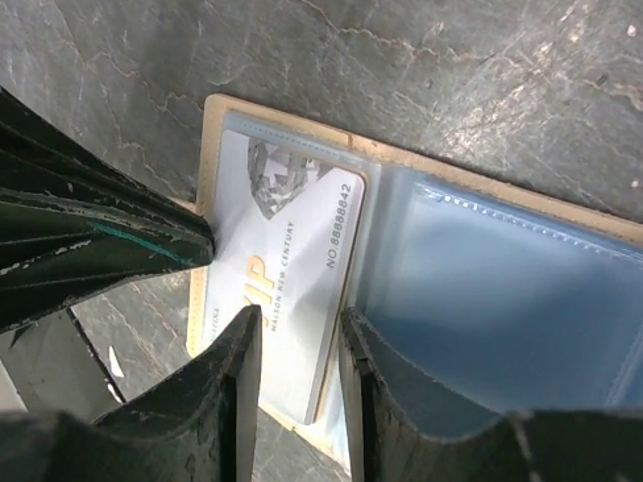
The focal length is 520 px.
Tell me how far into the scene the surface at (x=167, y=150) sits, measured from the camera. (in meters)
0.194 meters.
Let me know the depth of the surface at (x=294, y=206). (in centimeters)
15.5 centimeters.
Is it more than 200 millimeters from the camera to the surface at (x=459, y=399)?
No.
